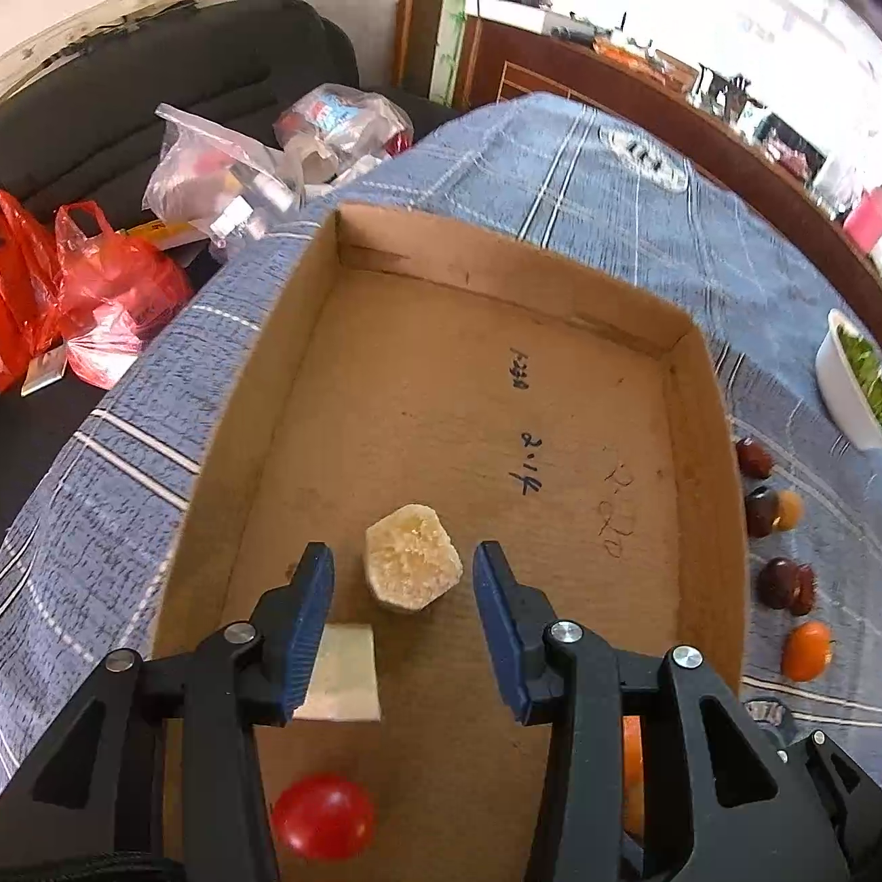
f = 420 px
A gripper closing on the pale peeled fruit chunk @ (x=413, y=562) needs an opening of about 3 cm.
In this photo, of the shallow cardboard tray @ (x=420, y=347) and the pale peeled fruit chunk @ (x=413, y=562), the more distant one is the shallow cardboard tray.
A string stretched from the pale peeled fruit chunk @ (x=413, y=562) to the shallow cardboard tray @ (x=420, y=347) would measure 10 cm.
